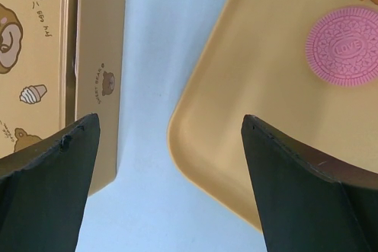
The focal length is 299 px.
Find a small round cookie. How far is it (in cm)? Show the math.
Pixel: (350, 45)
Edges: (333, 11), (368, 81)
Span in the image = √((368 − 333)² + (81 − 11)²) = 78 px
Physical span ≈ 4.3 cm
Distance = focal length × physical span ÷ span in the image = 299 × 4.3 ÷ 78 = 16.5 cm
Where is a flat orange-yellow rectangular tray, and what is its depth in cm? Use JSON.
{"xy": [245, 77], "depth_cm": 19.9}
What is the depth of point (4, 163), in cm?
8.7
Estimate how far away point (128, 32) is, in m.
0.241
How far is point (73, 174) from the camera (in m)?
0.112
